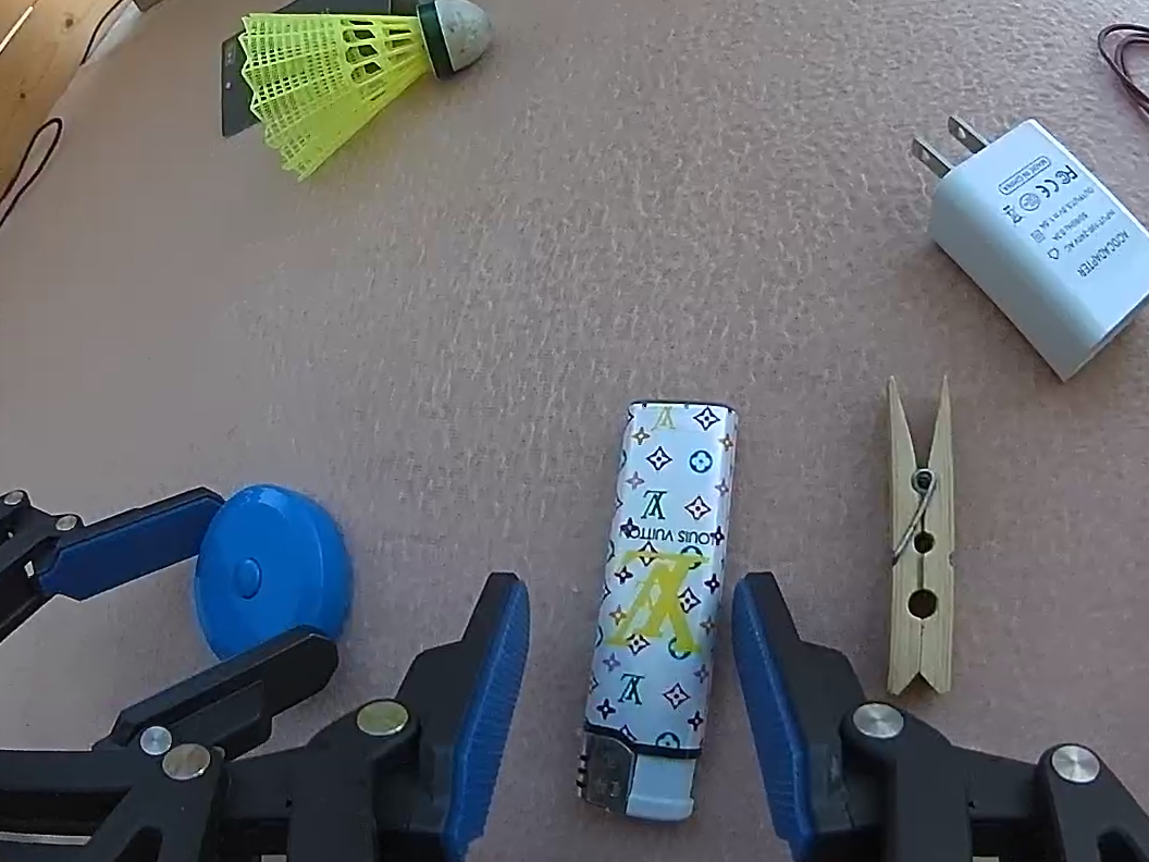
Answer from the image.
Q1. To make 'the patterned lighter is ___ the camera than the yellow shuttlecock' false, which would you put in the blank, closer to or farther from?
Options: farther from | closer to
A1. farther from

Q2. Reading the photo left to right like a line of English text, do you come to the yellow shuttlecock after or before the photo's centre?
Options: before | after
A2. before

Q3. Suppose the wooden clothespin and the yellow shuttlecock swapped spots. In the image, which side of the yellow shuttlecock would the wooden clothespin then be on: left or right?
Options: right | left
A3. left

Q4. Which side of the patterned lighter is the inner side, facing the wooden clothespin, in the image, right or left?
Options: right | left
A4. right

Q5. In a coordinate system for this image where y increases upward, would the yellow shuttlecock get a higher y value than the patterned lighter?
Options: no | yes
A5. yes

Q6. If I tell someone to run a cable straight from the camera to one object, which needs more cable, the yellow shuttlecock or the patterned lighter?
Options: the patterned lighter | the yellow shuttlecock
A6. the yellow shuttlecock

